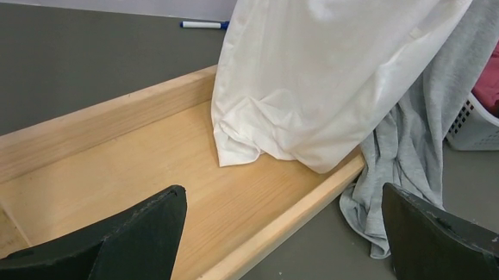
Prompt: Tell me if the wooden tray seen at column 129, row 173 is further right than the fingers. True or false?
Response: false

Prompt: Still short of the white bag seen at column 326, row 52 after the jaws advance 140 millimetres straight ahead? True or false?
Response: true

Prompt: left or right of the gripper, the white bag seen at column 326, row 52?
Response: right

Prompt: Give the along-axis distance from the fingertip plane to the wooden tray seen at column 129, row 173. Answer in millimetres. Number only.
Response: 137

